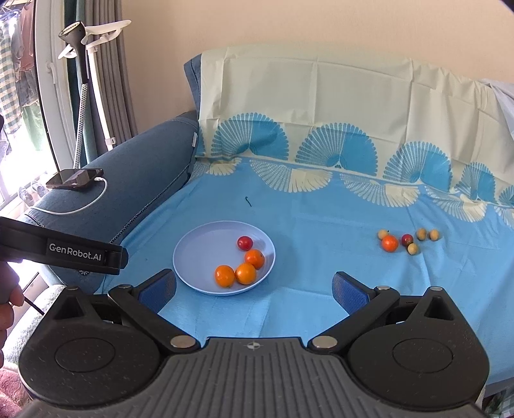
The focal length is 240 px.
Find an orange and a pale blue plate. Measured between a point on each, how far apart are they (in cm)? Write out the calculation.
Orange: pixel (245, 273), depth ≈ 40.1 cm
Pale blue plate: pixel (209, 246), depth ≈ 48.8 cm
Difference in the image plane ≈ 8.4 cm
Depth difference = 48.8 - 40.1 = 8.7 cm
Total distance = √(difference in the image plane² + depth difference²) = √(8.4² + 8.7²) = 12.1 cm
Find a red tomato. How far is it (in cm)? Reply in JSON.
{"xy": [245, 243], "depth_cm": 47.3}
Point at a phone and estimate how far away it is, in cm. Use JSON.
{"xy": [70, 179], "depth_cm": 41.4}
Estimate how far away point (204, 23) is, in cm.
71.8
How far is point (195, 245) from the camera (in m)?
0.484
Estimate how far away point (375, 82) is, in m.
0.593
